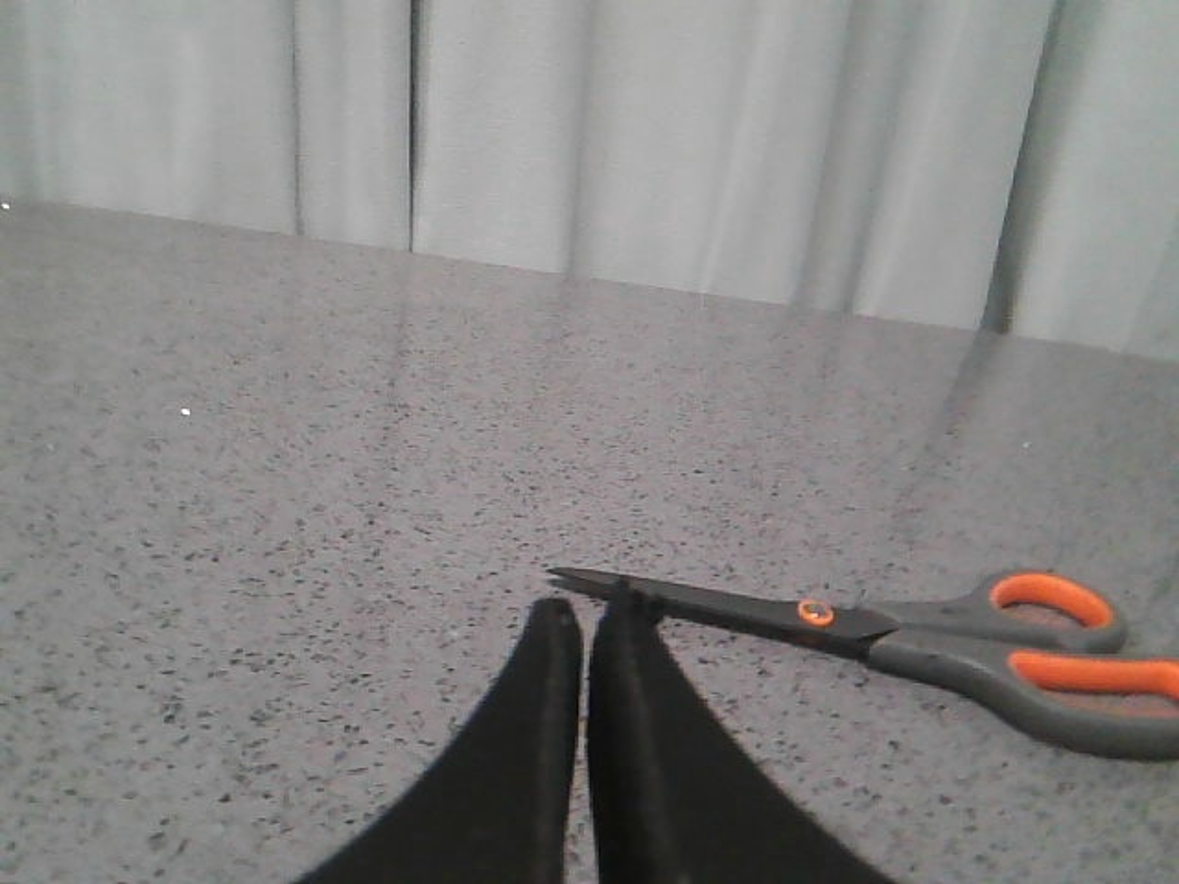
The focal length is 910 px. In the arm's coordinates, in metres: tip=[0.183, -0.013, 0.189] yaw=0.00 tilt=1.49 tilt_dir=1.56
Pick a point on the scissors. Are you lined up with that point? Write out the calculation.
Scissors: at (1038, 673)
Where the gripper would land if lowered vertically: below the image
Error right in the image ≈ 0.149 m
Error up in the image ≈ 0.117 m
Image right, in the arm's axes = (cos(yaw), sin(yaw)) = (cos(0.00), sin(0.00)) = (1.000, 0.000)
Image up, in the arm's axes = (-sin(yaw), cos(yaw)) = (0.000, 1.000)
Move = error right · image right + error up · image up = 0.149 · (1.000, 0.000) + 0.117 · (0.000, 1.000) = (0.149, 0.117) m
Target = tip + move = (0.183, -0.013) + (0.149, 0.117) = (0.332, 0.104) m
Distance to move = √(0.149² + 0.117²) = 0.189 m
Lined up (within 0.02 m)? 0.189 ≥ 0.02, so no
